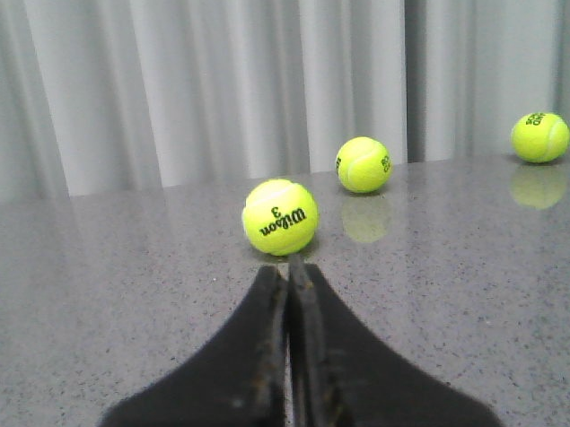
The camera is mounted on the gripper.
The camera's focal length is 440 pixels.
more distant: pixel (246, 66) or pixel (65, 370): pixel (246, 66)
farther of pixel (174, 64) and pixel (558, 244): pixel (174, 64)
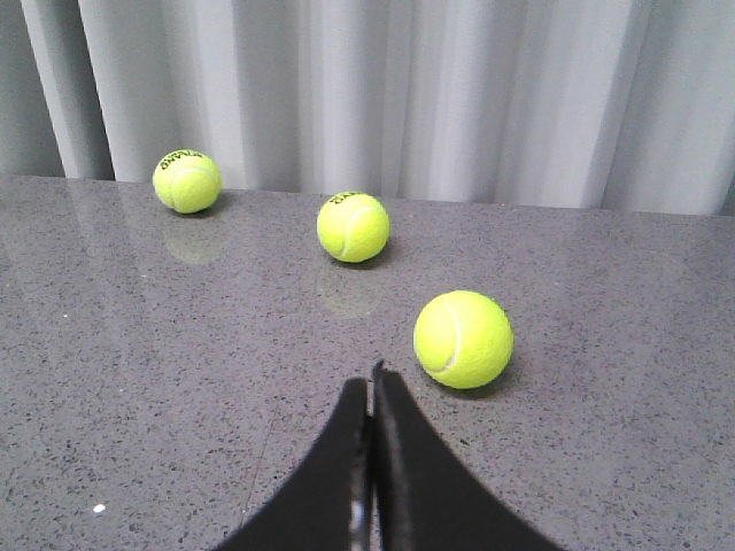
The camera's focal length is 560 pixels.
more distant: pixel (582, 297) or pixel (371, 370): pixel (582, 297)
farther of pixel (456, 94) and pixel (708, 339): pixel (456, 94)
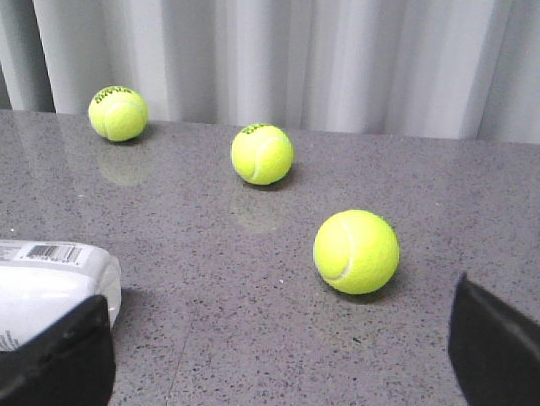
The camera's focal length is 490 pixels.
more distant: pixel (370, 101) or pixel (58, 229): pixel (370, 101)
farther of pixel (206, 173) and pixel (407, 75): pixel (407, 75)
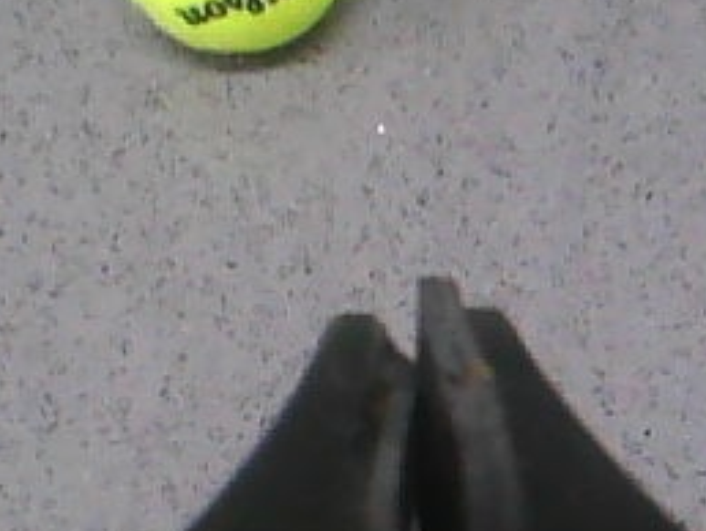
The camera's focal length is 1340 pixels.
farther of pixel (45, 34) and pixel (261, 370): pixel (45, 34)
